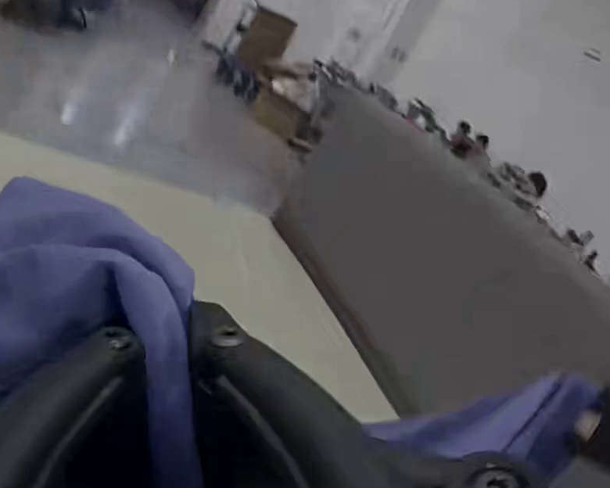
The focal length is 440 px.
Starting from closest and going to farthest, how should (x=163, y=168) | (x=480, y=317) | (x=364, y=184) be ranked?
1. (x=480, y=317)
2. (x=364, y=184)
3. (x=163, y=168)

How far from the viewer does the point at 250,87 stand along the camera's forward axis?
18.601ft

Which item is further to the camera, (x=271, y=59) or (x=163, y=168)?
(x=271, y=59)

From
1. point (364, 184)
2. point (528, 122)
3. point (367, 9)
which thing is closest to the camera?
point (364, 184)

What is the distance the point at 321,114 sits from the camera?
4.600m

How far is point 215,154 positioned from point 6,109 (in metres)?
1.670

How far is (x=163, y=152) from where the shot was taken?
2.833m

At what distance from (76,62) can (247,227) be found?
2737 mm

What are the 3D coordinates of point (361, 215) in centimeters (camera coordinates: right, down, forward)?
(15.9, -7.5, 126.8)

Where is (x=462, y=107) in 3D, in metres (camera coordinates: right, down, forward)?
(2.544, -1.929, 6.626)

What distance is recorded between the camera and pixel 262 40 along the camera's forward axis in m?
5.156

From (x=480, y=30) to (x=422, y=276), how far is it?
6.766 m

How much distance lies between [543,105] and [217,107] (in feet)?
15.083

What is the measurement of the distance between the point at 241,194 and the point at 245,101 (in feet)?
9.085

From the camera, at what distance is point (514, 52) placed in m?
6.001

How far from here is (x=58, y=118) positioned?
7.347 feet

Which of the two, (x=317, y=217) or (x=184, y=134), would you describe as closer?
(x=317, y=217)

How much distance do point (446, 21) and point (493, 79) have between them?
1.488m

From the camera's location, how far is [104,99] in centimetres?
284.7

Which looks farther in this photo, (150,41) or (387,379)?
(150,41)

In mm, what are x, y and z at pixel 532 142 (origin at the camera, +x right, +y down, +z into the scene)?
(3292, -1164, 5871)

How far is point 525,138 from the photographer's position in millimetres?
5924

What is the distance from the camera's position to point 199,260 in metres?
1.098
